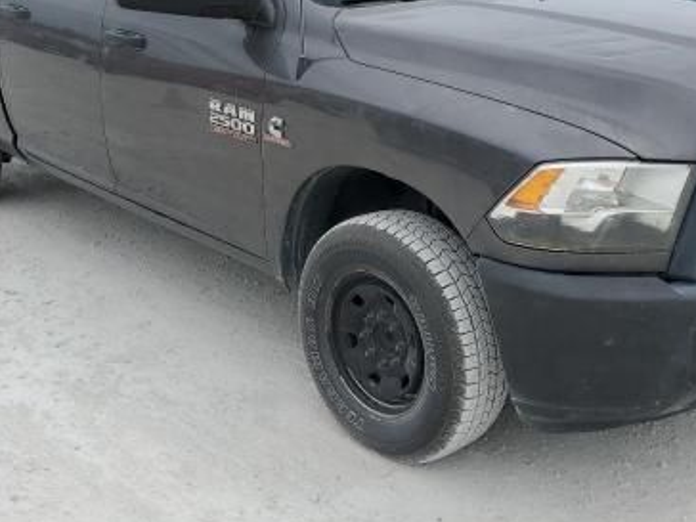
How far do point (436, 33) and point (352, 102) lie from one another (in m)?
0.34

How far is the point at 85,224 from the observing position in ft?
18.8

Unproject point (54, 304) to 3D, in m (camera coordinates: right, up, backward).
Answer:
(-1.32, -0.20, -4.58)

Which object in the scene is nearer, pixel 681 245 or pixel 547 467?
pixel 681 245

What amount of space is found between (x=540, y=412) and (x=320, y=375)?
2.99ft

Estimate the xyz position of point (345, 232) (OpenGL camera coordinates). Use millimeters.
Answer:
(-9, 91, -3187)

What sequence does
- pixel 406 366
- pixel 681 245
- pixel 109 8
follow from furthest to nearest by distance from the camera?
pixel 109 8
pixel 406 366
pixel 681 245

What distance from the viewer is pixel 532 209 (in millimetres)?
2623

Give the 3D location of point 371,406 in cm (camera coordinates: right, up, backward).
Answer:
(8, -48, -335)

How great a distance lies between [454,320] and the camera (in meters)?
2.87

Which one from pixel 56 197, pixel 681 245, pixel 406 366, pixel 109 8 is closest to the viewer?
pixel 681 245

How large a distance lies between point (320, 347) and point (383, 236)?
0.58 m

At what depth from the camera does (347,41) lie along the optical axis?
3.25 meters

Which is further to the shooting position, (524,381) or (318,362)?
(318,362)

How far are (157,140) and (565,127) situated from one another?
6.35 feet

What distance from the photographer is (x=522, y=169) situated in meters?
2.62

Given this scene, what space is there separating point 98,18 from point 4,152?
5.17ft

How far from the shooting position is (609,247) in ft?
8.51

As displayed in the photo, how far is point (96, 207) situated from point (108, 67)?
195 cm

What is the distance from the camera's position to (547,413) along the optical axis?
2.82m

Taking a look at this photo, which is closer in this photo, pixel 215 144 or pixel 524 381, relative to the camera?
pixel 524 381

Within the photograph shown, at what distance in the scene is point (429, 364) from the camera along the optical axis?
3003 mm

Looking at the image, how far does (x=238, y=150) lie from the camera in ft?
11.9
